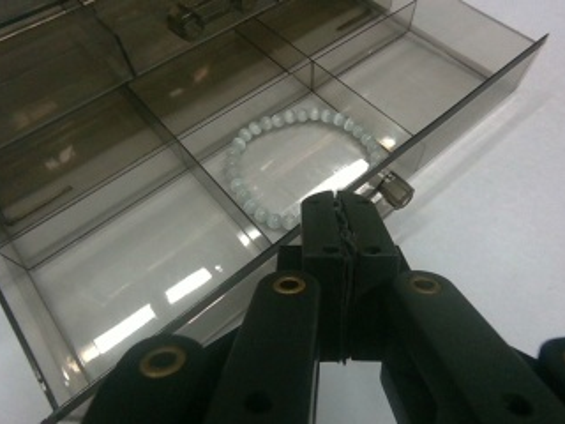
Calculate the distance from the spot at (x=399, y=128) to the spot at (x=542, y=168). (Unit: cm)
The distance is about 6.3 cm.

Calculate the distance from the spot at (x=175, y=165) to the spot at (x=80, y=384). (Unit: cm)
The distance is about 9.1 cm.

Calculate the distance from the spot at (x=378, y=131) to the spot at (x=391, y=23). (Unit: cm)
The distance is about 8.0 cm.

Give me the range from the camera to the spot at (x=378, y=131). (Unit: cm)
Maybe 17.5 cm.

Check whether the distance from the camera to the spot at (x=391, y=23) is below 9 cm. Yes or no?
No

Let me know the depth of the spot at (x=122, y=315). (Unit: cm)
I'd estimate 13.7 cm.

